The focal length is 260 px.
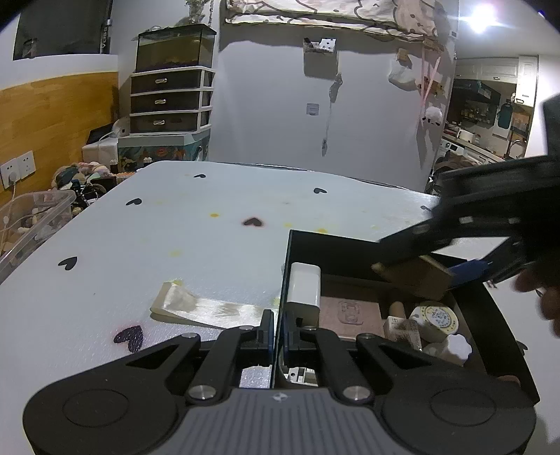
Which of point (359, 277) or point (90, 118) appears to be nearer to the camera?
point (359, 277)

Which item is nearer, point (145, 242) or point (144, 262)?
point (144, 262)

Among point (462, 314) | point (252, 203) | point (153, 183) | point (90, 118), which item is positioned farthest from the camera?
point (90, 118)

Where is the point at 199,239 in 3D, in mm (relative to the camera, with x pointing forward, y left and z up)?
(325, 103, 20)

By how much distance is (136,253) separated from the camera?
28.5 cm

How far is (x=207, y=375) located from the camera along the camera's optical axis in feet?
0.21

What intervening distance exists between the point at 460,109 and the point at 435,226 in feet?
12.43

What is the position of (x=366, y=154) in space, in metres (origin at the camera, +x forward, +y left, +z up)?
(1.135, -0.418, 0.479)

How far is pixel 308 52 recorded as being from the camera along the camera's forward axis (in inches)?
34.82

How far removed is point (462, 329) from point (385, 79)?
115.9 cm

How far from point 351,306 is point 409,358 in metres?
0.16

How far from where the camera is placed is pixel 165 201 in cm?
40.7

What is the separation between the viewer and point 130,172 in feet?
3.01

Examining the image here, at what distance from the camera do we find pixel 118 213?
0.36 meters

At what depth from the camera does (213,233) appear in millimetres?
340

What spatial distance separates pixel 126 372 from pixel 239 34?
1.29m

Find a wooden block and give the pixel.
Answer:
(415, 278)

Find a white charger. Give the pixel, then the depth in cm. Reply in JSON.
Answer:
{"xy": [303, 289], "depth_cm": 20.2}

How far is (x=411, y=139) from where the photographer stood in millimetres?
1063
